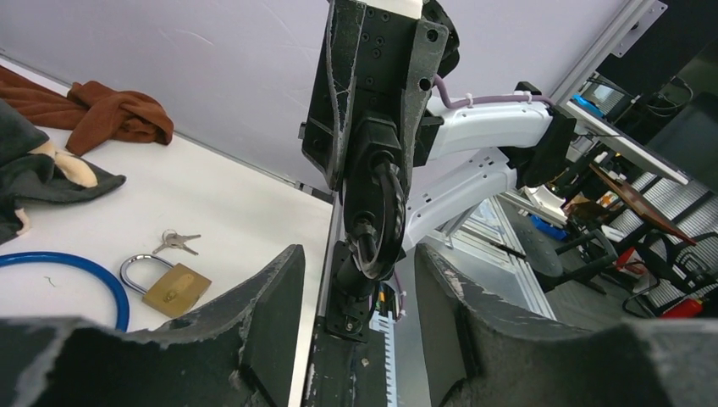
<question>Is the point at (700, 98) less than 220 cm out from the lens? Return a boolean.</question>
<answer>false</answer>
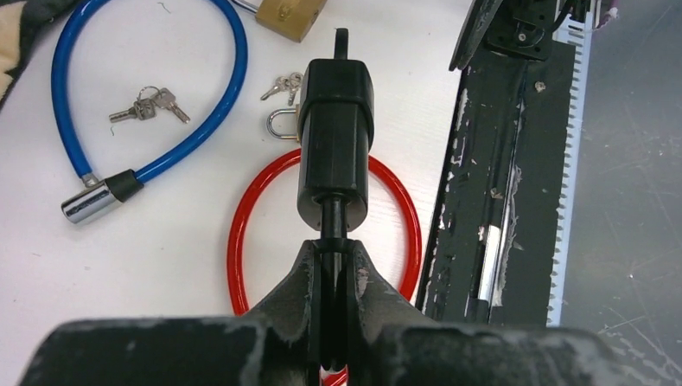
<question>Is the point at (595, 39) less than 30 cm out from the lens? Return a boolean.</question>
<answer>false</answer>
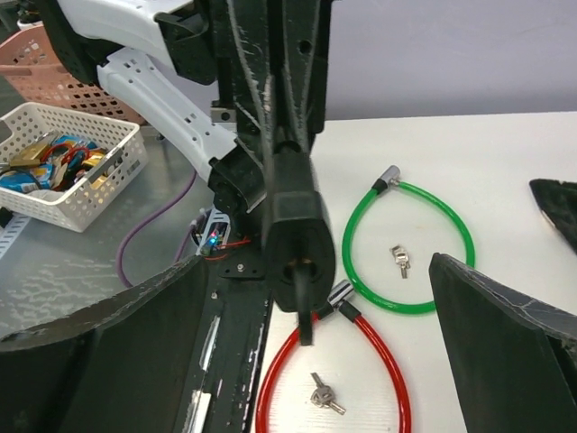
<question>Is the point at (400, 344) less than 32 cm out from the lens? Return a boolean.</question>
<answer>false</answer>
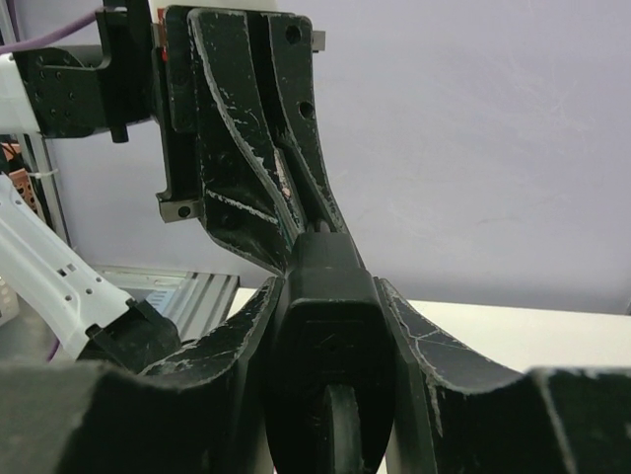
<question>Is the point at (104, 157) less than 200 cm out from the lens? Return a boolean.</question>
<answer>true</answer>
